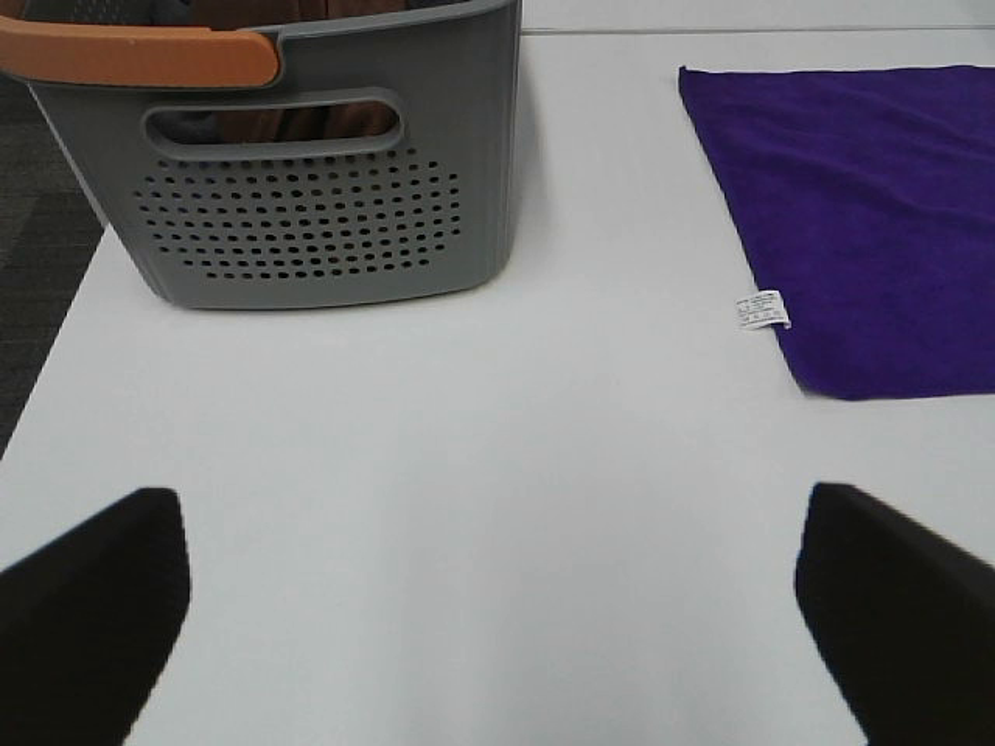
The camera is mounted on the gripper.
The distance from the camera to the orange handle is 32.3cm.
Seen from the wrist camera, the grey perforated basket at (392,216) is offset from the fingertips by 5.1cm left.
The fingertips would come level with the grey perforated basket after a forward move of 31.1cm.
